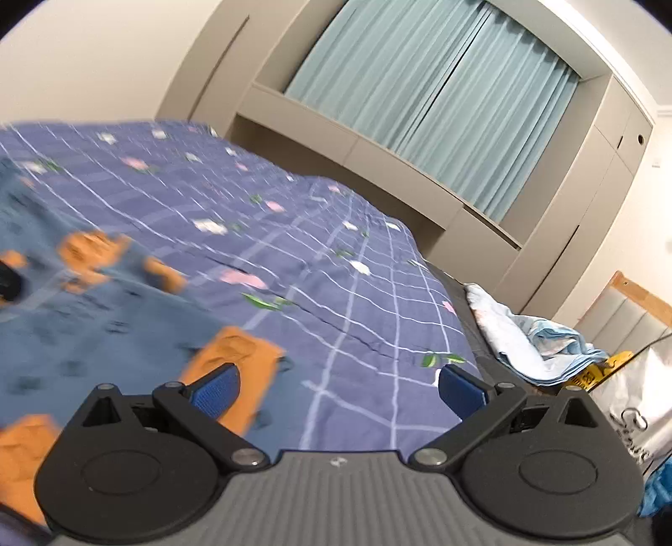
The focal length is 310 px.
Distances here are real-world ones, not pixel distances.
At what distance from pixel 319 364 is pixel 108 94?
1.778 metres

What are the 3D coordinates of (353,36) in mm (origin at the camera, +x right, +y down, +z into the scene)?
(101, -1806, 1651)

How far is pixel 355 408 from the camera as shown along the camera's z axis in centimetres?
22.6

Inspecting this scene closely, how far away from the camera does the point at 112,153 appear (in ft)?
1.334

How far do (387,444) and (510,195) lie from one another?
7.546 feet

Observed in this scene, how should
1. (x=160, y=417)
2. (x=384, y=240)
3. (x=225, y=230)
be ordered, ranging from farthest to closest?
(x=384, y=240), (x=225, y=230), (x=160, y=417)

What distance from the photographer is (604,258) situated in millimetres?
1513

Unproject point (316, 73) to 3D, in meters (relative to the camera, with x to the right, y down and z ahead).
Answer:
(-0.164, -1.524, 1.780)

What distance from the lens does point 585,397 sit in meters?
0.071

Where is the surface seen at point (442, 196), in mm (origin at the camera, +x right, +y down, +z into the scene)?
(568, -532, 1605)

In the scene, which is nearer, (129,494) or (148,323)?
(129,494)

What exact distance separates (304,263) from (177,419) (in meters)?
0.336

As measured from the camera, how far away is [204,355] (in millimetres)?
162

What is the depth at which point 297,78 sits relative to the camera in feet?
5.887

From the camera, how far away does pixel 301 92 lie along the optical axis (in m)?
1.840

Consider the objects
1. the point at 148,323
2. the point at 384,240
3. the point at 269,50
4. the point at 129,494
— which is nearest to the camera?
the point at 129,494

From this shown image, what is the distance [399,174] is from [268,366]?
5.263ft

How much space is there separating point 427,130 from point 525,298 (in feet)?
4.277

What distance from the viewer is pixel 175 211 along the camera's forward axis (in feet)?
1.206

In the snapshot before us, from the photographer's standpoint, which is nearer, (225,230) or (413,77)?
(225,230)

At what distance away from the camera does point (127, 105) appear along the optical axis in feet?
3.970

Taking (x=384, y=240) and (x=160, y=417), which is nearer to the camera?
(x=160, y=417)

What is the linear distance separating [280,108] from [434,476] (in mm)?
1815
